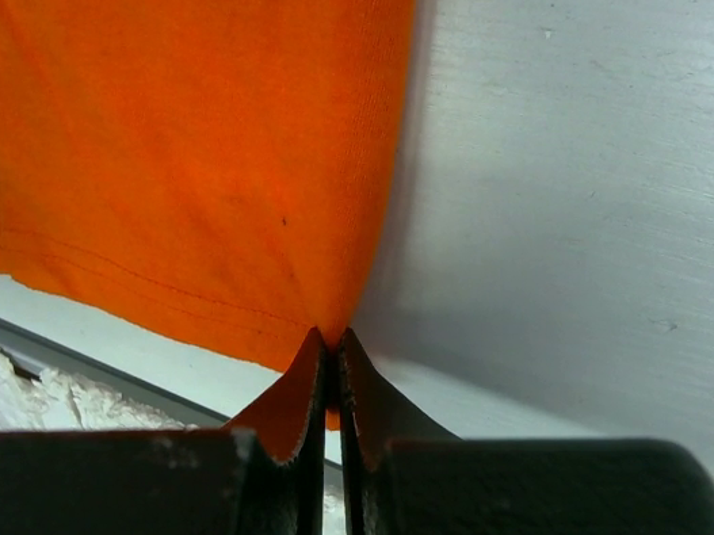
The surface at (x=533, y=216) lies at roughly 11 cm from the camera.
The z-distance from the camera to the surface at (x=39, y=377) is 24 cm.
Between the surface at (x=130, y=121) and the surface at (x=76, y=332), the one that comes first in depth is the surface at (x=130, y=121).
